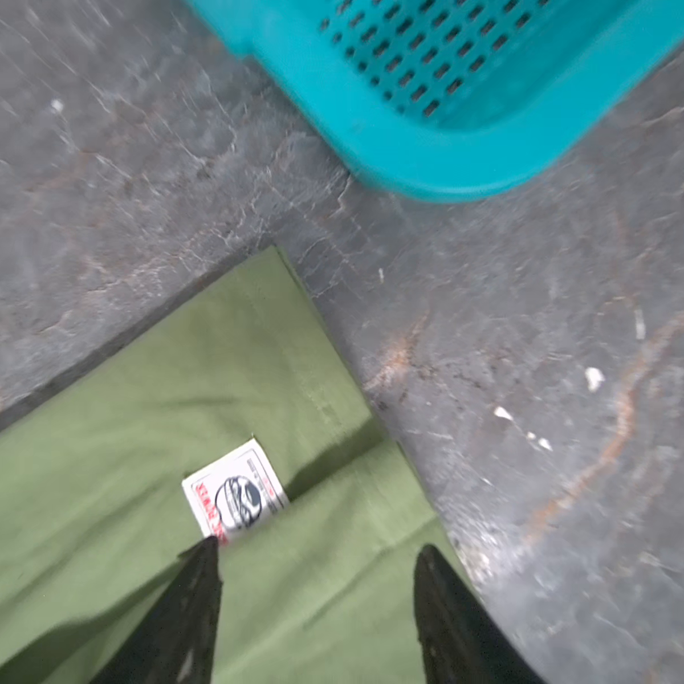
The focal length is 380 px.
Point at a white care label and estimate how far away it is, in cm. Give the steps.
Location: (235, 492)
Edge pixels: (195, 515), (274, 472)
Apparent span = sqrt((274 - 195)^2 + (515 - 472)^2) = 90 px
Physical span ≈ 4.2 cm
Distance = focal length * physical span / apparent span = 380 * 4.2 / 90 = 17.7 cm
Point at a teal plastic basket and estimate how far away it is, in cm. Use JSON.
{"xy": [447, 93], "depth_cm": 18.8}
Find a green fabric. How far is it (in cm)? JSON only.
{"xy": [7, 575], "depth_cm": 18.1}
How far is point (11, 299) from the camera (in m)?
0.185
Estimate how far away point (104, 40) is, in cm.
18.9
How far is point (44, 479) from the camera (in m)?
0.183
